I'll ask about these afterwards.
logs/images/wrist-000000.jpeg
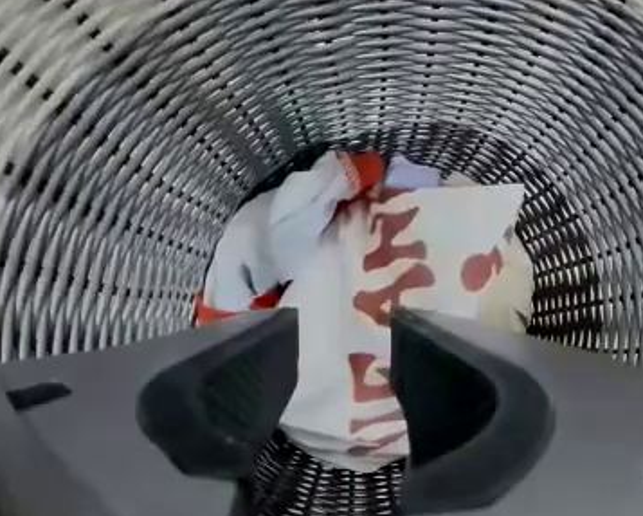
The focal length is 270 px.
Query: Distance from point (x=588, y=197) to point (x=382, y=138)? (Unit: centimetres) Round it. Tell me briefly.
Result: They're about 19 cm apart.
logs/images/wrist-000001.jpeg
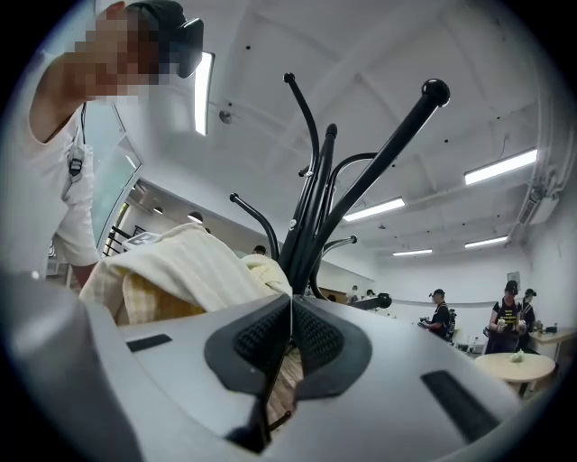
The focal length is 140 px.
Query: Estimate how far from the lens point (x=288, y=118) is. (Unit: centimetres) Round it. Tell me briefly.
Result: 206 cm from the camera.
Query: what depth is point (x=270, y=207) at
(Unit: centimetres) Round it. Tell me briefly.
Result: The camera is 329 cm from point (x=270, y=207).
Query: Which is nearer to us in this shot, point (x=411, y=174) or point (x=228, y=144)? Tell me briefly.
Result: Point (x=411, y=174) is closer to the camera.
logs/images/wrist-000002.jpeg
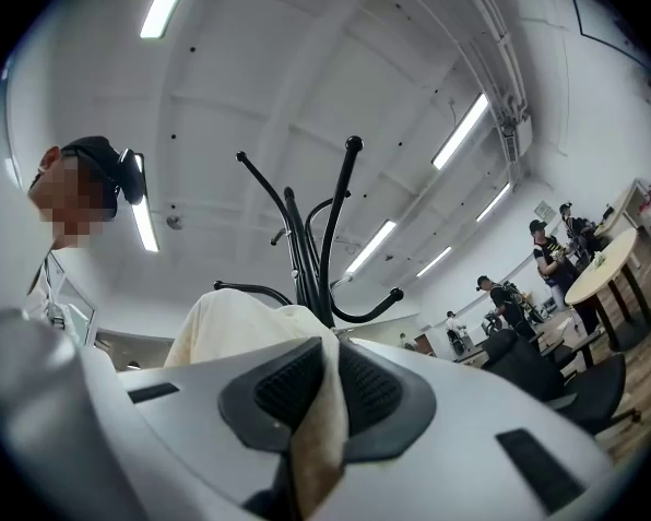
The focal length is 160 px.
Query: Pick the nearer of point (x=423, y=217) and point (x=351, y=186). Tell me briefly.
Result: Point (x=351, y=186) is in front.
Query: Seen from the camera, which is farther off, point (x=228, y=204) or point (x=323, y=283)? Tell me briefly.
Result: Farther: point (x=228, y=204)
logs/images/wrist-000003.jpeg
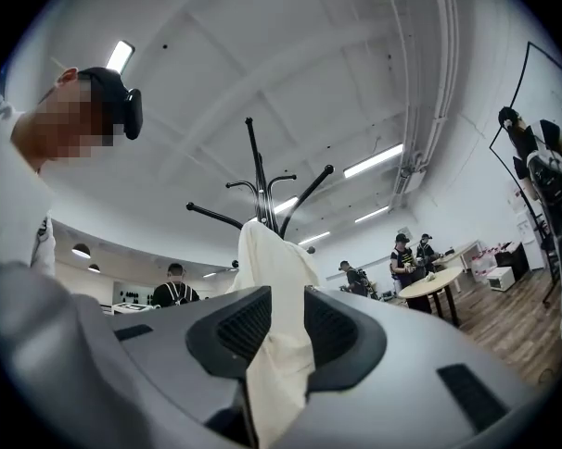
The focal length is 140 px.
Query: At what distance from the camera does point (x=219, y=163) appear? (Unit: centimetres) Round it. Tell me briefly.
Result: Estimated at 264 cm.
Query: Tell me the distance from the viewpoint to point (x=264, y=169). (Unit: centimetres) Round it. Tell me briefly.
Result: Roughly 296 cm.
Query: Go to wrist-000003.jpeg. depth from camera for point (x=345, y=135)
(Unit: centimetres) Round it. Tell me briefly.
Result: It's about 242 cm away.
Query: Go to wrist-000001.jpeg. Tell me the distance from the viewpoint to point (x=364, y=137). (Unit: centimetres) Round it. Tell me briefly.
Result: The camera is 194 cm from point (x=364, y=137).
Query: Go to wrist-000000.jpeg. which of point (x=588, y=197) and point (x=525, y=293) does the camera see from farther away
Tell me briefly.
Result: It would be point (x=525, y=293).
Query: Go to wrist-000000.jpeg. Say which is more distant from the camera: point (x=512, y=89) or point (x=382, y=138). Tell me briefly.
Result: Farther: point (x=382, y=138)
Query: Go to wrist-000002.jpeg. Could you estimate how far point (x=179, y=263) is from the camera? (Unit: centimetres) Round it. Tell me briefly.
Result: I'd say 271 cm.
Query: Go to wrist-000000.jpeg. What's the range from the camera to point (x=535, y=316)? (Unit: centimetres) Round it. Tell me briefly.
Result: 22 cm or so.
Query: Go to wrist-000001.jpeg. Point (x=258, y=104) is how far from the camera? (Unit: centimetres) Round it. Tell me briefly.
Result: That's 190 cm.
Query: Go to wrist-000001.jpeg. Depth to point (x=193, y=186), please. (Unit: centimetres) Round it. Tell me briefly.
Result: It's roughly 254 cm from the lens.
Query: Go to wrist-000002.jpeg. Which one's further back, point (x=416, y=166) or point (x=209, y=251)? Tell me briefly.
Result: Point (x=209, y=251), it's more distant.
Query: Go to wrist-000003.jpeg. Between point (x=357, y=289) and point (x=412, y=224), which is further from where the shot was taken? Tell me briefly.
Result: Point (x=412, y=224) is the more distant one.
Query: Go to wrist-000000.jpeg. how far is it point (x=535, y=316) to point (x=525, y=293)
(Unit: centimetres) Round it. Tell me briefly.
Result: It comes to 3 cm.
